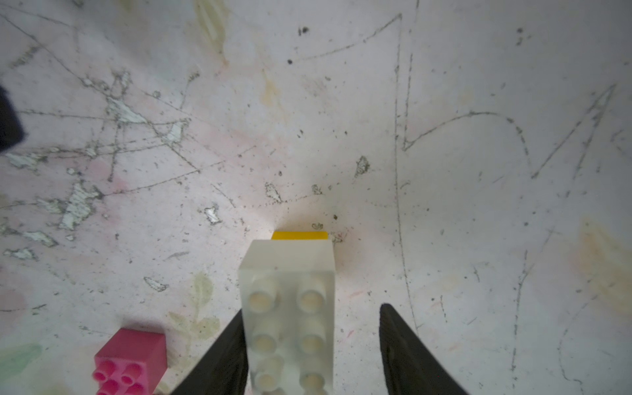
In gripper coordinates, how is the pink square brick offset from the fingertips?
11.4cm left; 6.0cm down; 1.6cm forward

